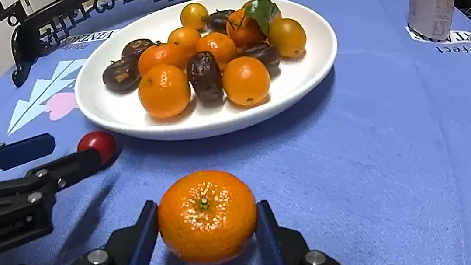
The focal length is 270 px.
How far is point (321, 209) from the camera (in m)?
0.14
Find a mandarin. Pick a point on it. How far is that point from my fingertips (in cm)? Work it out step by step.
Where the fingertips would meet: at (207, 211), depth: about 12.9 cm
Mandarin: at (206, 217), depth: about 10.3 cm
Ahead = object depth - fingertip depth = 10.3 - 12.9 = -2.6 cm
Right of the fingertips: about -0.1 cm
Down from the fingertips: about -0.5 cm
Straight-line distance = sqrt(ahead^2 + right^2 + down^2) = sqrt((-2.6)^2 + (-0.1)^2 + (-0.5)^2) = 2.6 cm
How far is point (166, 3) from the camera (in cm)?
44.9
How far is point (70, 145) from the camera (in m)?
0.23
